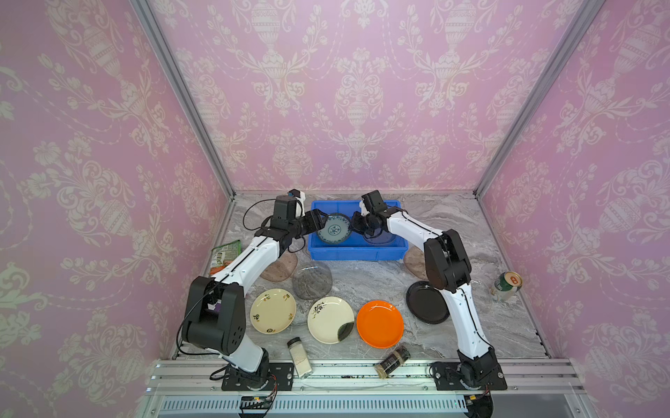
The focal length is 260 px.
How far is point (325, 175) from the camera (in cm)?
119.7
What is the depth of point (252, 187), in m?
1.259
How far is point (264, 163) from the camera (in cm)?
114.9
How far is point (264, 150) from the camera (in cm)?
109.4
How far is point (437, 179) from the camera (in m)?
1.220
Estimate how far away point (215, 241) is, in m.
1.128
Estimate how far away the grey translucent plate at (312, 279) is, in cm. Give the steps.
Actual size ~ 14.8 cm
Opposite edges: (292, 279), (333, 279)
Size in pixels = 333 - 292 = 41 px
Distance from the camera = focal length * actual size / size in pixels = 260 * 14.8 / 41 = 93.9 cm
